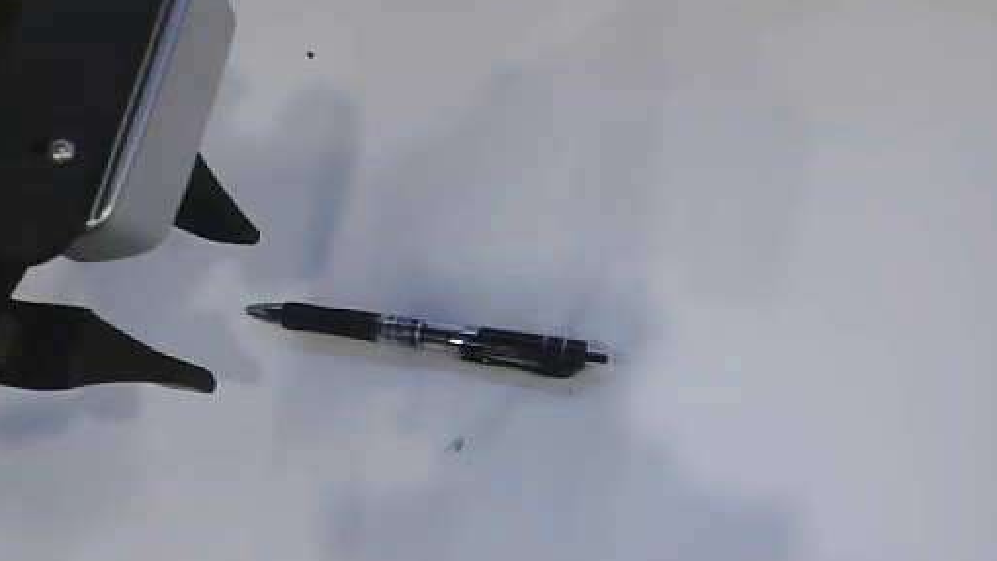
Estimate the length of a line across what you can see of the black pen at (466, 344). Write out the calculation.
Actual span ≈ 14.4 cm
Opposite edges: (248, 313), (600, 363)
Span in the image = √((600 - 248)² + (363 - 313)²) = 356 px
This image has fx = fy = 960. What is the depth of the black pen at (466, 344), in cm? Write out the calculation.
Distance from the camera = focal length × actual span / span in the image = 960 × 14.4 / 356 = 38.8 cm
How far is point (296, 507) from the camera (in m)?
0.374
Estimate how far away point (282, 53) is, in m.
0.425
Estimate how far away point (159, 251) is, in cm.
40.5
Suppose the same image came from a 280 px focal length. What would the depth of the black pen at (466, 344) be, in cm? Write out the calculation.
Distance from the camera = focal length × actual span / span in the image = 280 × 14.4 / 356 = 11.3 cm
